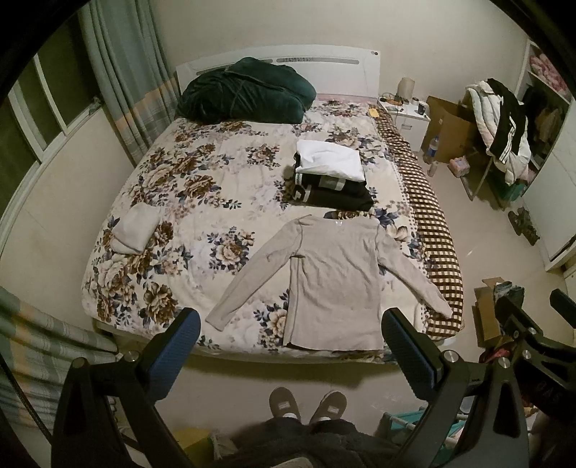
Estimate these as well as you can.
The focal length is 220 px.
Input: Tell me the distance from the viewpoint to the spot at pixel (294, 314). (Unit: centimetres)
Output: I'd estimate 63.4 cm.
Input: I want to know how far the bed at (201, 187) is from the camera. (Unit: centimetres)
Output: 90.9 cm, roughly.
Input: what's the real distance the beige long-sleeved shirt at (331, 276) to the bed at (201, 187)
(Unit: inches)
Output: approx 26.4 in
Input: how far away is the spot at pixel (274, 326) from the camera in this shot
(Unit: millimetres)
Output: Approximately 629 mm.
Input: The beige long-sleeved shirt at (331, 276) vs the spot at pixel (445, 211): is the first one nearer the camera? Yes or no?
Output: Yes.
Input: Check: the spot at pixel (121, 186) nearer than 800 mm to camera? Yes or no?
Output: No.
